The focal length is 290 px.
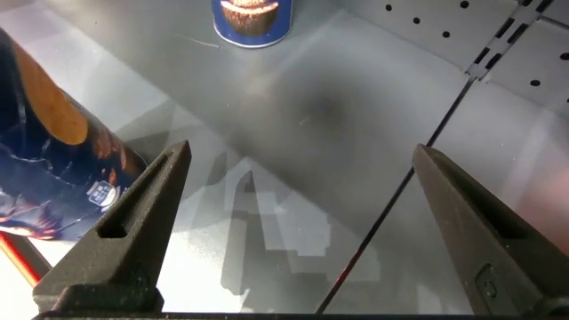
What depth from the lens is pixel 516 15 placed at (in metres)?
0.199

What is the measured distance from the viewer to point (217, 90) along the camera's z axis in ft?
0.760

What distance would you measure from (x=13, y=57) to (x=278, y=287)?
157 millimetres

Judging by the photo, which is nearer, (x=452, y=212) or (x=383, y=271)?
(x=452, y=212)

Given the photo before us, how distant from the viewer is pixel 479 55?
0.760 feet

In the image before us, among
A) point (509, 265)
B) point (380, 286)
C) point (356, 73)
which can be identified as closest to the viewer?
point (509, 265)

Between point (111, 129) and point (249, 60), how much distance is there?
120 millimetres

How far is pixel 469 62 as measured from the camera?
0.785 feet

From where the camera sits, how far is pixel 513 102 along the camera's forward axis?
9.08 inches

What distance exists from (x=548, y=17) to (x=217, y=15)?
23.0 centimetres

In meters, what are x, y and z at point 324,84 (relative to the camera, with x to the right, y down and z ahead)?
(0.033, -0.060, 0.232)

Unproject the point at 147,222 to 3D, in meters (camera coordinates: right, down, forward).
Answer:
(-0.037, 0.017, 0.080)

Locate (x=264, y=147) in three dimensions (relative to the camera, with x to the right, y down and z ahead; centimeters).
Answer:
(-1.4, -0.9, 20.9)

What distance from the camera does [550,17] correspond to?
0.615ft

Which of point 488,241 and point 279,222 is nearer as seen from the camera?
point 488,241

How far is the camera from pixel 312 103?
0.225m

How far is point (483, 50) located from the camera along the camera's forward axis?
227mm

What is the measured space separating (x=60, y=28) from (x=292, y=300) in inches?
12.50

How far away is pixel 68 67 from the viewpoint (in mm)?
249

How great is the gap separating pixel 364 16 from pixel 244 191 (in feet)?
0.647

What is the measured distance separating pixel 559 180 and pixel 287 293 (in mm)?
201

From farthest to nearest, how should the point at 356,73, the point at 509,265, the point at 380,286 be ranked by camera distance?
the point at 356,73 > the point at 380,286 > the point at 509,265
